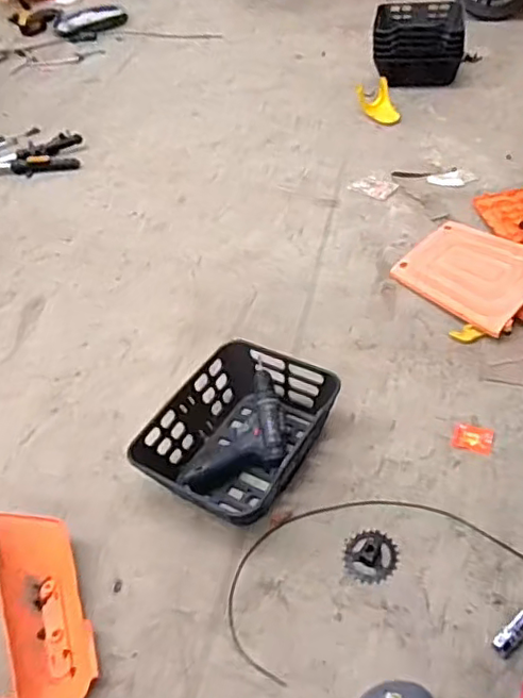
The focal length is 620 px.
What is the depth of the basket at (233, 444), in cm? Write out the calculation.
Opposite edges: (282, 353), (188, 502)
Physical span: about 31.7 cm
Span in pixels = sqrt((282 - 188)^2 + (502 - 353)^2) = 176 px
Distance from the camera = focal length * physical span / span in pixels = 620 * 31.7 / 176 = 111.7 cm
